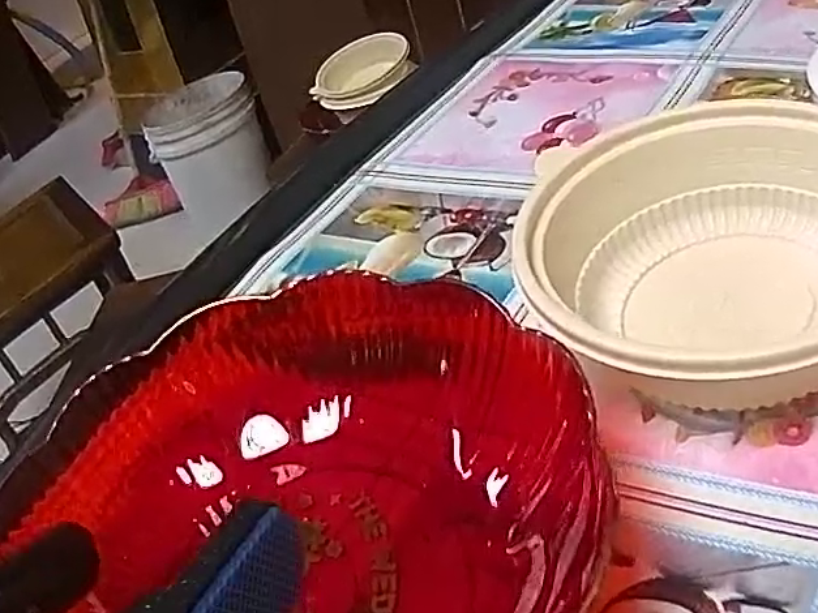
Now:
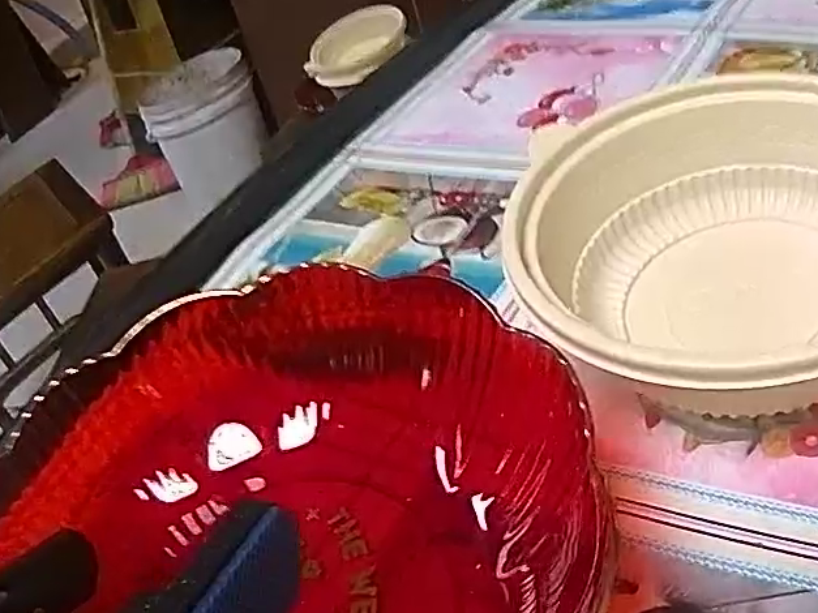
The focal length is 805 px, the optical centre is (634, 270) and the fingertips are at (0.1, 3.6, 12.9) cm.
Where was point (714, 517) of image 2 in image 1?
[703, 499]
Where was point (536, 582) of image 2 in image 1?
[545, 555]
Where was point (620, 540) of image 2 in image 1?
[619, 519]
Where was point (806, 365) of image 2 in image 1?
[785, 358]
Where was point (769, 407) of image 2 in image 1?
[753, 401]
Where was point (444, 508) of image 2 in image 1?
[458, 492]
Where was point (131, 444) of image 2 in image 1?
[159, 439]
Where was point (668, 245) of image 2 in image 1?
[663, 258]
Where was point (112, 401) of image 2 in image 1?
[144, 396]
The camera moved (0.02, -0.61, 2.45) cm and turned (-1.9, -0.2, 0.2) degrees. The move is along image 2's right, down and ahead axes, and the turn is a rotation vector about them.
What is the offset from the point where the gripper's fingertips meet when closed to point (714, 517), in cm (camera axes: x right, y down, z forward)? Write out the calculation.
In image 1: (703, 499)
Lens distortion: small
Corrected for the turn = (703, 499) rotated by (1.9, 0.2, -0.2) degrees = (706, 470)
Disparity in y = 470 - 517 = -47 px
Pixels from centre = 470 - 270 = 200 px
Depth = (focal length * move down - pixels from centre * move ahead) / disparity = (805 * (-0.61) - 200 * 2.45) / (-47) = (-491.05 - 490) / (-47) = -981.05 / (-47) = 20.9 cm
Right of the camera: about 2.1 cm
Down from the camera: about 6.7 cm
From the fingertips = (right, down, depth) - fingertips = (2.1, 6.7, 20.9) - (0.1, 3.6, 12.9) = (2.0, 3.1, 8.0) cm
If I closed now, would that point be between the fingertips? no
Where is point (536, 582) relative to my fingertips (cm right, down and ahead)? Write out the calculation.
In image 1: (545, 555)
Lens distortion: noticeable, but triangulation still works here
Corrected for the turn = (545, 555) rotated by (1.9, 0.2, -0.2) degrees = (550, 525)
Disparity in y = 525 - 582 = -57 px
Pixels from centre = 525 - 270 = 255 px
Depth = (focal length * move down - pixels from centre * move ahead) / disparity = (805 * (-0.61) - 255 * 2.45) / (-57) = (-491.05 - 624.75) / (-57) = -1115.8 / (-57) = 19.6 cm
Right of the camera: about -2.5 cm
Down from the camera: about 8.1 cm
From the fingertips = (right, down, depth) - fingertips = (-2.5, 8.1, 19.6) - (0.1, 3.6, 12.9) = (-2.6, 4.5, 6.7) cm
If I closed now, would that point be between the fingertips? no
